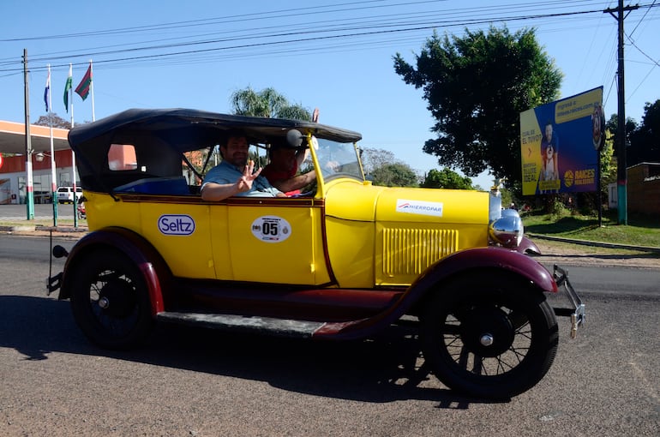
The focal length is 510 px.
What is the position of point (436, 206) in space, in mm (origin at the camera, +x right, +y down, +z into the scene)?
(818, -95, 3916)

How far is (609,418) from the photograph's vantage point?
10.1 feet

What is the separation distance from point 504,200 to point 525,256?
20612mm

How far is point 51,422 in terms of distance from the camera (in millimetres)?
3008

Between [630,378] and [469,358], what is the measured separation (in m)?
1.14

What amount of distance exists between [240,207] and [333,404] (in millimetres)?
1707

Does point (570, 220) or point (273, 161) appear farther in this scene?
point (570, 220)

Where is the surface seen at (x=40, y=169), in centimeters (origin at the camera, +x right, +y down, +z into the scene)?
(-2626, -447, 4634)

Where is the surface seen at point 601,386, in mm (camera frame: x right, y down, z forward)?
(1893, 1175, 3562)

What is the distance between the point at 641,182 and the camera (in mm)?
21562

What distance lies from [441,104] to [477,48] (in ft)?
12.1

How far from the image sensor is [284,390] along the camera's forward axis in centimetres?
354

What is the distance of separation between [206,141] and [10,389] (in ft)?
8.89

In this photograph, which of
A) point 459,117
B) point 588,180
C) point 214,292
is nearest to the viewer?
point 214,292

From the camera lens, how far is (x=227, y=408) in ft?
10.6

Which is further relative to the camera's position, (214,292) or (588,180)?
(588,180)

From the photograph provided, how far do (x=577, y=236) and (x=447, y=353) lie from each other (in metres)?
14.0

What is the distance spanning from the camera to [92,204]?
4.75m

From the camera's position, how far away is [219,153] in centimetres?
492

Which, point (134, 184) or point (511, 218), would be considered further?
point (134, 184)

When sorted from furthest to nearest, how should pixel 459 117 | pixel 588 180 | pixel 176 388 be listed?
pixel 459 117, pixel 588 180, pixel 176 388

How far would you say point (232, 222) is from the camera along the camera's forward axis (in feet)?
13.7

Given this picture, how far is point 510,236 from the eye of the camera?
3.70 metres
